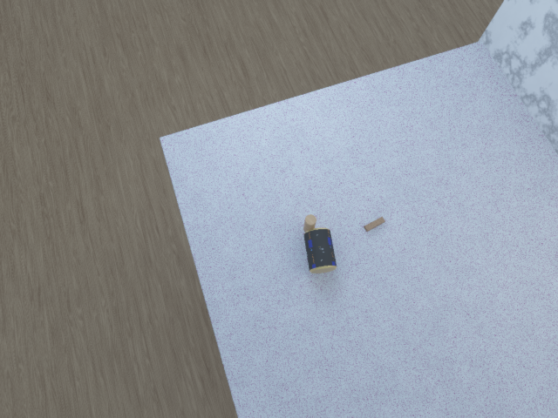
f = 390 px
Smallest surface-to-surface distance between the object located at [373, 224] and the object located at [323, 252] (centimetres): 10.5
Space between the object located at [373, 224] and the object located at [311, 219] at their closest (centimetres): 14.1
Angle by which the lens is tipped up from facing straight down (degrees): 20
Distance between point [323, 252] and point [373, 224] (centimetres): 18.8
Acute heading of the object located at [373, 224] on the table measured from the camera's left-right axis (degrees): 28
